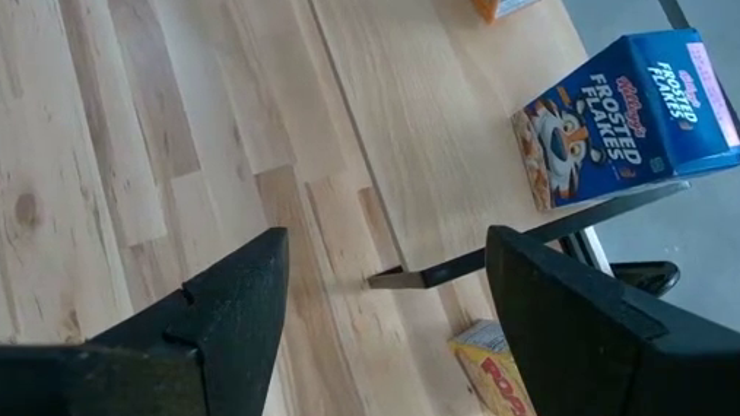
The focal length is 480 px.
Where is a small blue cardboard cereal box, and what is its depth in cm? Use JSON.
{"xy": [629, 127], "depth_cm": 23.9}
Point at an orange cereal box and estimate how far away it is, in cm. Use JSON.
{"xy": [480, 346], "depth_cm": 38.1}
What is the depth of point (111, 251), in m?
0.418
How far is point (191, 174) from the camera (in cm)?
44.6
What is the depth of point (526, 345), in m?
0.087
